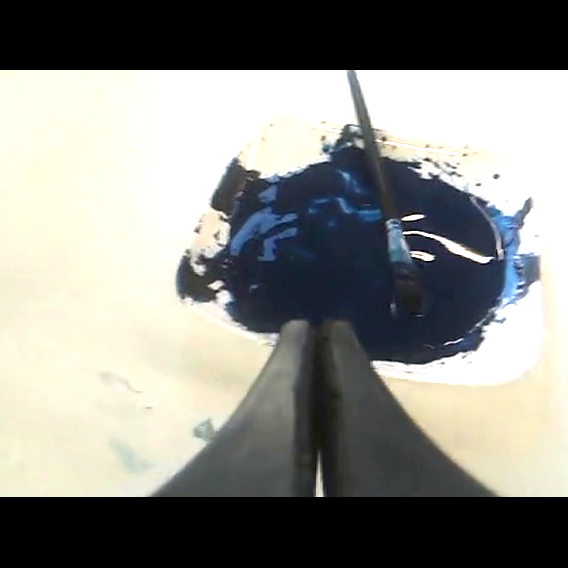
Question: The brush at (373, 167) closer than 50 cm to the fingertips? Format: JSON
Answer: {"answer": true}

